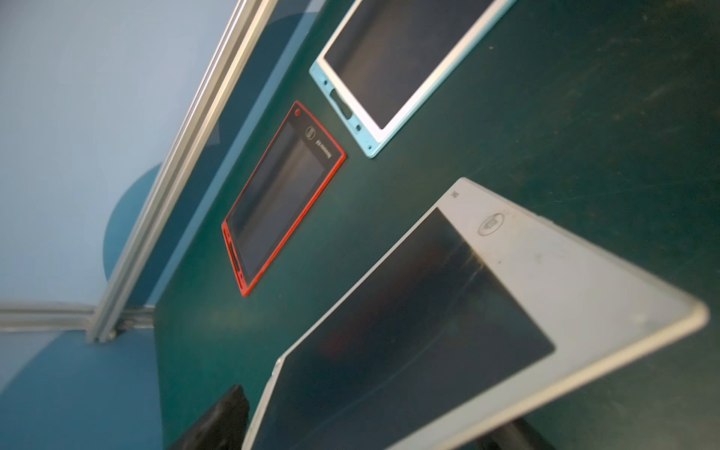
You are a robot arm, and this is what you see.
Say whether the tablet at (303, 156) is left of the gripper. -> Yes.
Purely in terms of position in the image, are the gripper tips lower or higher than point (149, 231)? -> Lower.
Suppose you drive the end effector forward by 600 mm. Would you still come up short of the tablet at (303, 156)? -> No.
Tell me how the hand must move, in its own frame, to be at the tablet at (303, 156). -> Left: 64 mm / up: 37 mm / forward: 262 mm.
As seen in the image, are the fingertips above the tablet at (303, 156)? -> No.
